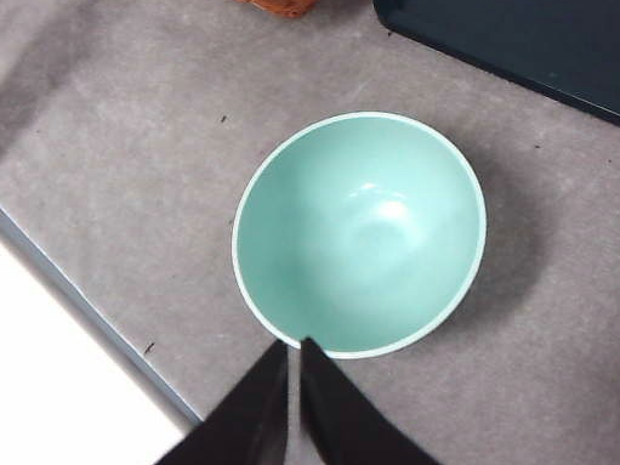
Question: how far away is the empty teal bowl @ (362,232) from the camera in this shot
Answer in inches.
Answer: 12.0 inches

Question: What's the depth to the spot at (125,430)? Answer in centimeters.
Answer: 31.9 centimeters

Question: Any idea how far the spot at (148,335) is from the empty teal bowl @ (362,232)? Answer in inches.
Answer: 5.8 inches

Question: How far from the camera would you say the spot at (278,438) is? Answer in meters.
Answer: 0.100 meters

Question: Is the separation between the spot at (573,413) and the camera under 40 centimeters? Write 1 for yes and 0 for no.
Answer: 1

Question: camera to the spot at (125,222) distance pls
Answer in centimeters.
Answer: 37.2 centimeters

